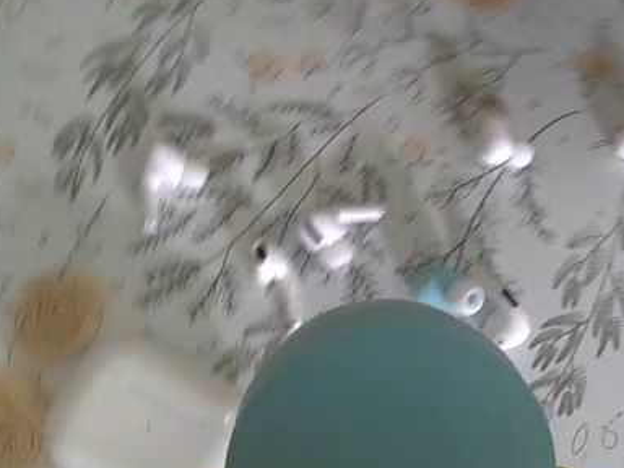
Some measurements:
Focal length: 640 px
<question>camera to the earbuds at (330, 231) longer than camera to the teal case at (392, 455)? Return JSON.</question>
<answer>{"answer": true}</answer>
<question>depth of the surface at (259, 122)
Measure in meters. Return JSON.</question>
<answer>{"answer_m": 0.248}</answer>
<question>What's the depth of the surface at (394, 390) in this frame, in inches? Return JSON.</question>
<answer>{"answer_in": 2.8}</answer>
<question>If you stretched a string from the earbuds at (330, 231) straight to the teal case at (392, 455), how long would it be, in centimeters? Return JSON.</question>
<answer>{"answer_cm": 15.2}</answer>
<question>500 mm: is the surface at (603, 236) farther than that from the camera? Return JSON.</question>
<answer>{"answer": false}</answer>
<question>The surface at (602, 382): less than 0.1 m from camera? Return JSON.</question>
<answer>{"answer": false}</answer>
